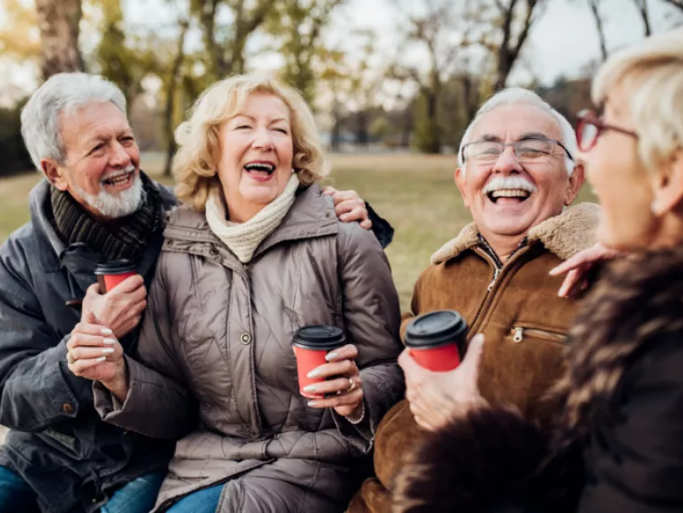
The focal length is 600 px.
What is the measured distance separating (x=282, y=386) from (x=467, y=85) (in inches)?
1738

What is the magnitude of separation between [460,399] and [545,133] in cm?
117

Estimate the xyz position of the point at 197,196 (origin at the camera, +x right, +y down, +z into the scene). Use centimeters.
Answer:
(-64, -27, 268)

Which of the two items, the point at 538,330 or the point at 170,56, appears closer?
the point at 538,330

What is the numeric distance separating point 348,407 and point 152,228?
1.33 meters

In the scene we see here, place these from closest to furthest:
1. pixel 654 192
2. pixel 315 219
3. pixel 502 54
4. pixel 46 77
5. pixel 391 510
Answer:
pixel 654 192, pixel 391 510, pixel 315 219, pixel 46 77, pixel 502 54

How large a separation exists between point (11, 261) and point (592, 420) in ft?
8.04

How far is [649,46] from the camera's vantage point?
1242 mm

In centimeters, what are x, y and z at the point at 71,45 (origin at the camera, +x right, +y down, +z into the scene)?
(-359, -280, 801)

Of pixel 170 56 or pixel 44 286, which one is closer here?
pixel 44 286

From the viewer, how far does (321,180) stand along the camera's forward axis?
2938mm

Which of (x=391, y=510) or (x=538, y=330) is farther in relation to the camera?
(x=538, y=330)

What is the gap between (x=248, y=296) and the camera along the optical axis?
92.4 inches

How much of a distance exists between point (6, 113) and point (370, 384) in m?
28.6

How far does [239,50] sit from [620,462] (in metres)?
22.7

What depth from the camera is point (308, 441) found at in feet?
7.46

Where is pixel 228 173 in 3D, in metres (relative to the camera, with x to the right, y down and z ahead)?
(-0.49, -0.35, 2.59)

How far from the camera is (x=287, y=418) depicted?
2345mm

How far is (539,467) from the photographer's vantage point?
138 centimetres

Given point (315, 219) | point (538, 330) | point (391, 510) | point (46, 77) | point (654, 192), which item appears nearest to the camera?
point (654, 192)

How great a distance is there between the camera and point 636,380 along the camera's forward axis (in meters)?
1.16

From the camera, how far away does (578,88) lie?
1113 inches

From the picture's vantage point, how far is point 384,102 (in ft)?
177
